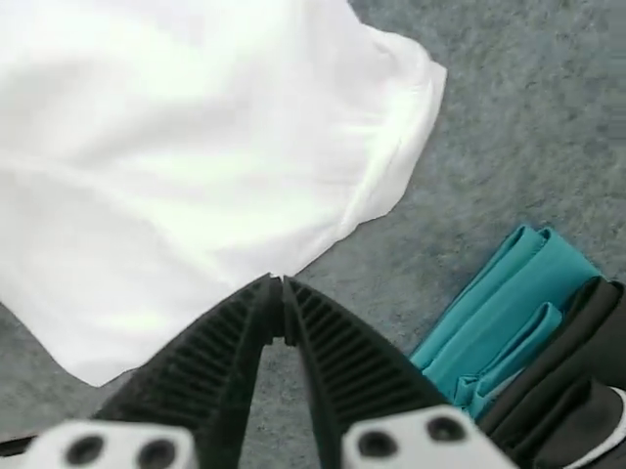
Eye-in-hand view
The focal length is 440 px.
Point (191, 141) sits 0.189 m from the camera.
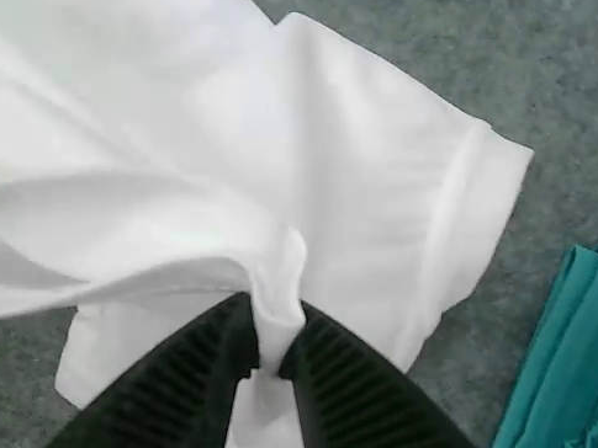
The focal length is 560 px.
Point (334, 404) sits 0.096 m from the camera.
